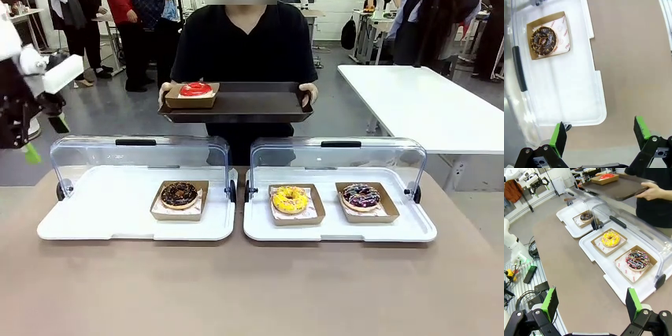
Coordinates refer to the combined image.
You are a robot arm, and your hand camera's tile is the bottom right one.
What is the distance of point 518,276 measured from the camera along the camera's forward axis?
36.18 inches

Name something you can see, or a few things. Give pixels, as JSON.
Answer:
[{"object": "red donut", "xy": [606, 176]}]

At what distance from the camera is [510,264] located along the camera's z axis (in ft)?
3.44

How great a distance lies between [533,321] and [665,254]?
0.37 metres

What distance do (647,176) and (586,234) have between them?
50.2 cm

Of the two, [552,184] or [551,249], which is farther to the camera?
[552,184]

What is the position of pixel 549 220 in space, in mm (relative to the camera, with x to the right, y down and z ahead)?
(-328, -268, 1035)

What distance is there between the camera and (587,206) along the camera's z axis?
0.65 metres

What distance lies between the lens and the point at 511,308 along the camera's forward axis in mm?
730

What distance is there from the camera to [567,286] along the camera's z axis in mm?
562

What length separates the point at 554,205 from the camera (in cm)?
338.5

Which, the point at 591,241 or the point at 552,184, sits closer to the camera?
the point at 591,241

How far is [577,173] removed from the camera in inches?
114.38

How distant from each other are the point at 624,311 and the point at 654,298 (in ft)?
0.41

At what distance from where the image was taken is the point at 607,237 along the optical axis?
64.1cm

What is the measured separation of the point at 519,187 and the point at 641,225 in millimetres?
3977

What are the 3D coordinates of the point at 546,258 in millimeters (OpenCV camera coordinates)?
(-251, 36, 733)

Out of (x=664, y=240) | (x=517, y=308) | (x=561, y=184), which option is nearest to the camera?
(x=664, y=240)
